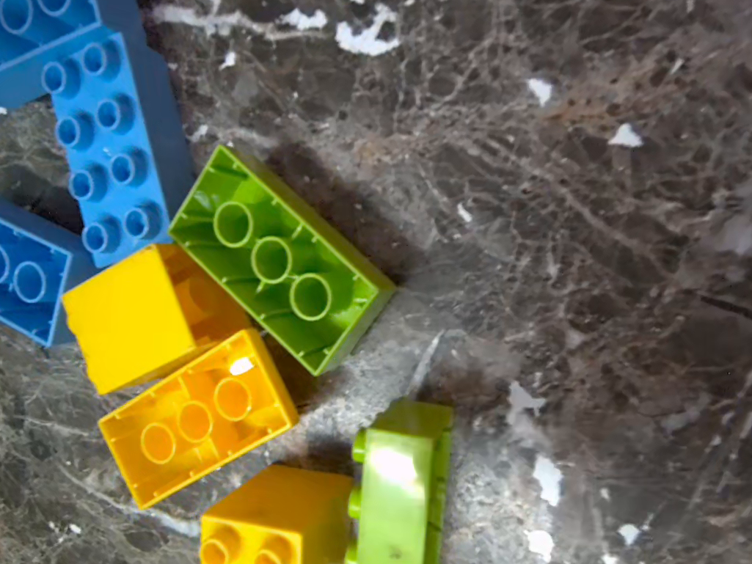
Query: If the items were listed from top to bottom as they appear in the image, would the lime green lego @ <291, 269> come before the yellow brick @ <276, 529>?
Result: yes
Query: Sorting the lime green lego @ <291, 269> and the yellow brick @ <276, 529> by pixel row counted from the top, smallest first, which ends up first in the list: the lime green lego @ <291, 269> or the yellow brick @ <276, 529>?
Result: the lime green lego
